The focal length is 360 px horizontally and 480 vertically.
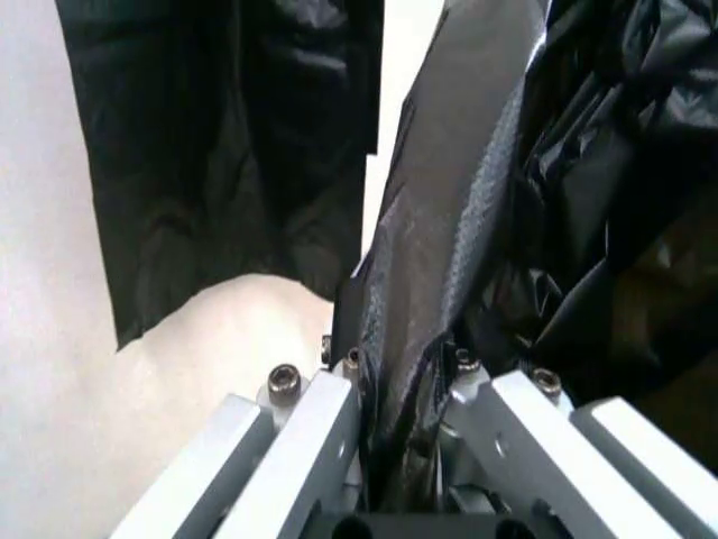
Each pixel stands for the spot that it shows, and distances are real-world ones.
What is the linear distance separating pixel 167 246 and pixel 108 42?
13.5 cm

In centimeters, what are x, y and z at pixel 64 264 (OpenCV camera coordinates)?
(-29.9, -0.6, 36.7)

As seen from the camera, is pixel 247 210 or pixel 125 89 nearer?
pixel 125 89

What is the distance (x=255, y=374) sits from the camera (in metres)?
0.539

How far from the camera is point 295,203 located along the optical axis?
446 millimetres

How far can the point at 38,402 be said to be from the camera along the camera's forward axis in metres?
0.396

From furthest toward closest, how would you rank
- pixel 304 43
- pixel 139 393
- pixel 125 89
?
pixel 139 393 > pixel 304 43 > pixel 125 89

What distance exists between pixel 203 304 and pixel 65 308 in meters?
0.139

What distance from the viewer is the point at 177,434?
50.2 centimetres

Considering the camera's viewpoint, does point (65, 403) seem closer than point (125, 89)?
No

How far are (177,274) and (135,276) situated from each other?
1.80 inches

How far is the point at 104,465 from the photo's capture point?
461mm

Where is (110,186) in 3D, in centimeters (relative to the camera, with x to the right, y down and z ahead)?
(-19.5, -5.1, 28.3)

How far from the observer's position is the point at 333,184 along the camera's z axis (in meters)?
0.449

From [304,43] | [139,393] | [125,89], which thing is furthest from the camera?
[139,393]

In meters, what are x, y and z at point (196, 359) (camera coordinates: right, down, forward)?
(-0.213, 0.087, 0.480)

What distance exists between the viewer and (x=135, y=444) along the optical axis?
0.474m

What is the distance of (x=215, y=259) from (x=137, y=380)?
0.539ft

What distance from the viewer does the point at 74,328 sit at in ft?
1.282

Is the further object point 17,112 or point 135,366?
point 135,366

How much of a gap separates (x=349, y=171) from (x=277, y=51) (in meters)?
0.131

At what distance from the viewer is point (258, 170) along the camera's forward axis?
41.8 cm

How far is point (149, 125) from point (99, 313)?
0.201 meters
